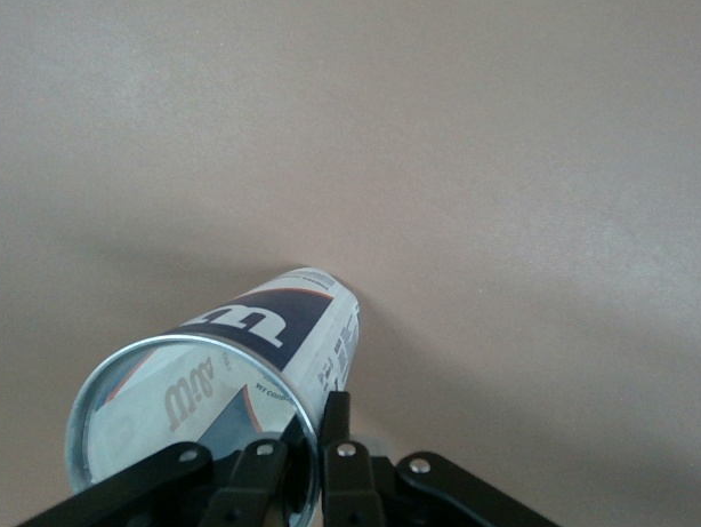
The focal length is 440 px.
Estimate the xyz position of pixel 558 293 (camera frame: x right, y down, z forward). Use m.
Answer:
(0.151, 0.022, 0.319)

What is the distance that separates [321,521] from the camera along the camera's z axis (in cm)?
23.6

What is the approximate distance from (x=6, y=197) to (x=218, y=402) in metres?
0.277

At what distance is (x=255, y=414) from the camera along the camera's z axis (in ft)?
0.653

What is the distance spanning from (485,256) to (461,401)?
0.359 ft

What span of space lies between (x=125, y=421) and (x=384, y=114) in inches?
9.93

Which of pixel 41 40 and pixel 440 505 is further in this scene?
pixel 41 40

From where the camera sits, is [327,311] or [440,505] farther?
[327,311]

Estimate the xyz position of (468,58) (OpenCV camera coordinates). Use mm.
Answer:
(83, -144, 312)

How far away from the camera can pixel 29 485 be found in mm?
353

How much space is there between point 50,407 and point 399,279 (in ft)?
0.960

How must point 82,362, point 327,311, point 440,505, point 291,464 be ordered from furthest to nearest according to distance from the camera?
point 82,362, point 327,311, point 291,464, point 440,505

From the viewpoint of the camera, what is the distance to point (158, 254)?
1.097 ft

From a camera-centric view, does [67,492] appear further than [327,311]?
Yes

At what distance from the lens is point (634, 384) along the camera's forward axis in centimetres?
32.0

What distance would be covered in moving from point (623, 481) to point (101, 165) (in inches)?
18.04

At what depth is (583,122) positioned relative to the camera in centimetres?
31.0

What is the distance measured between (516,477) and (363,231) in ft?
0.714

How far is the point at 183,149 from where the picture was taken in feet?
1.076

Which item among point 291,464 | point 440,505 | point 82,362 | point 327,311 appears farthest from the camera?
point 82,362

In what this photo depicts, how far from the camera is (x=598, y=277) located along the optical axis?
1.040 ft

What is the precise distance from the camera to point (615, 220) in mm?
314

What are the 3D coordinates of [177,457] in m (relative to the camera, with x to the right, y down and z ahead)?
(-0.044, 0.050, 0.112)
